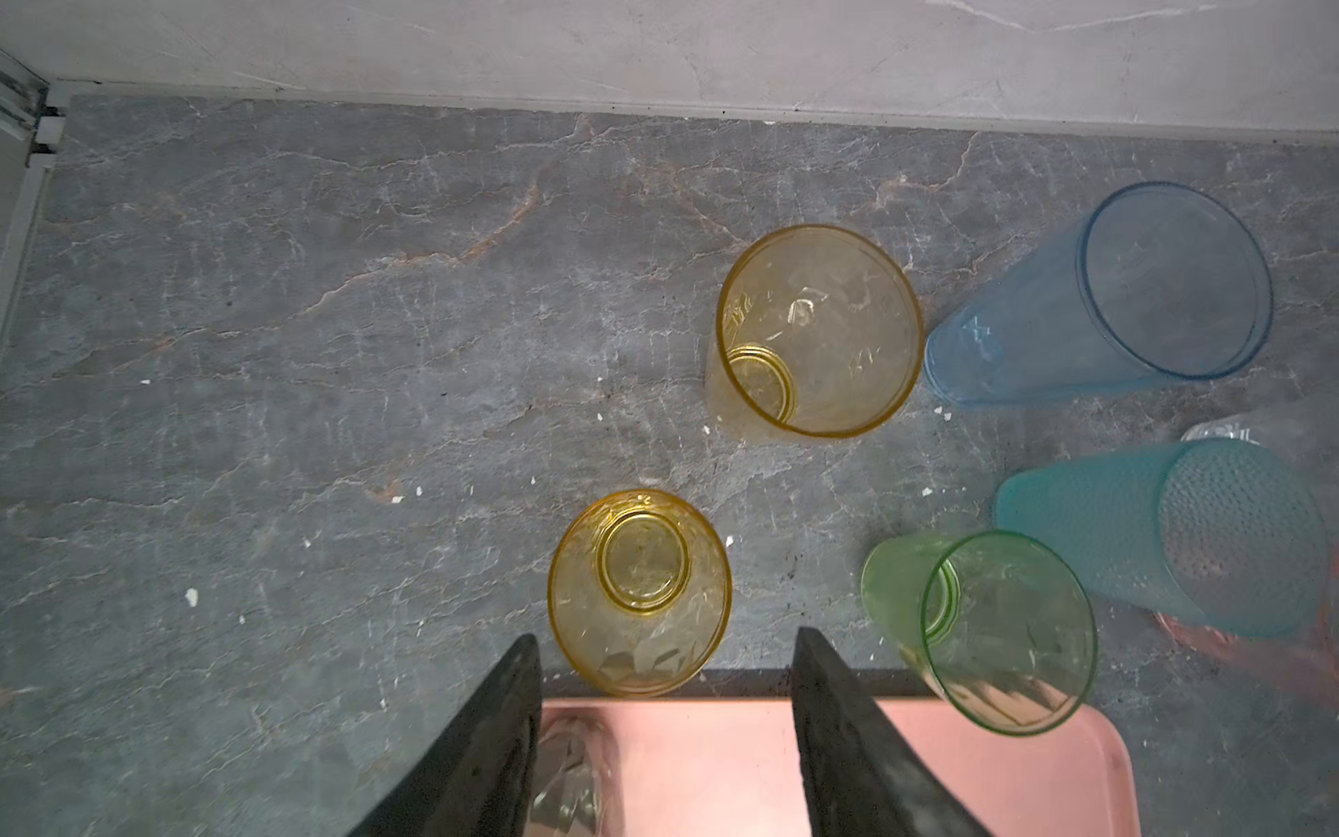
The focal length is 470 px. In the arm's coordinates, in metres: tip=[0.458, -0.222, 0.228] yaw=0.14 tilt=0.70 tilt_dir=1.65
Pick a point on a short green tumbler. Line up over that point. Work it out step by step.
Short green tumbler: at (992, 664)
Spot straight below the gripper: (649, 565)
Error right in the image ~ 0.185 m
Error up in the image ~ -0.046 m
Image right, in the arm's axes = (cos(yaw), sin(yaw)) = (cos(0.14), sin(0.14)) = (0.990, 0.140)
Image up, in the arm's axes = (-sin(yaw), cos(yaw)) = (-0.140, 0.990)
Move = error right * image right + error up * image up = 0.185 * (0.990, 0.140) + (-0.046) * (-0.140, 0.990) = (0.190, -0.020) m
Target = tip + move = (0.458, -0.222) + (0.190, -0.020) = (0.648, -0.242) m
Length of the move = sqrt(0.190**2 + (-0.020)**2) = 0.191 m
Lined up before moving (within 0.02 m)? 0.191 >= 0.02, so no
